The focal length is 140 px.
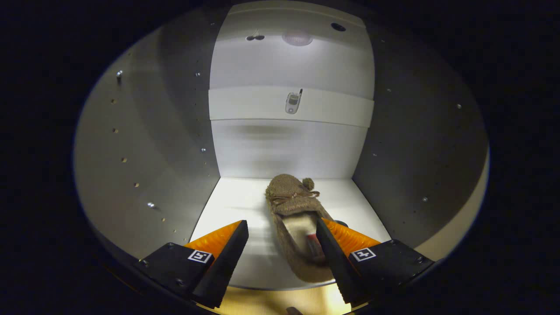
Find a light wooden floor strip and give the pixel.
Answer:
(271, 302)

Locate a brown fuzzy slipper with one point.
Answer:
[294,218]

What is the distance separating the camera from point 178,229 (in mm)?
140

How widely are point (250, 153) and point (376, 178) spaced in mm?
268

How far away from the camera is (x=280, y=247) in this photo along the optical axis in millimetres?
174

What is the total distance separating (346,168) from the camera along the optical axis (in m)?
0.33

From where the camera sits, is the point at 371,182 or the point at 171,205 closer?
the point at 171,205

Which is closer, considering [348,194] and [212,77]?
[212,77]

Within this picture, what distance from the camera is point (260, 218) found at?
0.22 meters

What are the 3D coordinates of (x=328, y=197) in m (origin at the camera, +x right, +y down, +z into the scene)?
(0.095, 0.082, 0.284)

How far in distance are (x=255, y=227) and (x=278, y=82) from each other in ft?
0.94

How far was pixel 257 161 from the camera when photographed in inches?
12.02

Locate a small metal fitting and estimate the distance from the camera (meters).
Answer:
(204,150), 0.240 meters

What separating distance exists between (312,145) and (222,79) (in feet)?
0.76

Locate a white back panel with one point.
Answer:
[291,148]

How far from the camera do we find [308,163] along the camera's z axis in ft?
1.03

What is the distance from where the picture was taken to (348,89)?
22.3 centimetres

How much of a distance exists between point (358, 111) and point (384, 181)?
166mm

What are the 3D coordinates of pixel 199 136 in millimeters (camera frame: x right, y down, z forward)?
(-148, -54, 217)

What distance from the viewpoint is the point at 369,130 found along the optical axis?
0.858 ft
